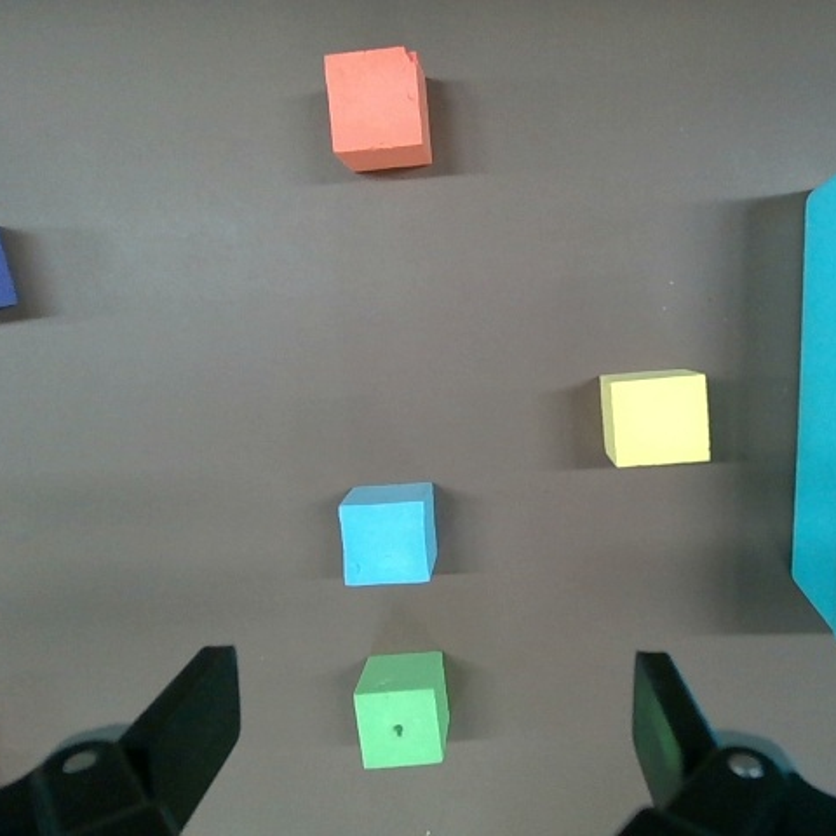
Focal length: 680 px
Quick one: depth of the orange cube at pixel column 375, row 86? Tell me briefly.
Answer: It's 434mm away.
Find the gripper displacement, left-right and up-down in the camera view, that aligns it with the orange cube at pixel column 375, row 86. Tell me briefly.
Answer: 58mm to the left and 243mm up.
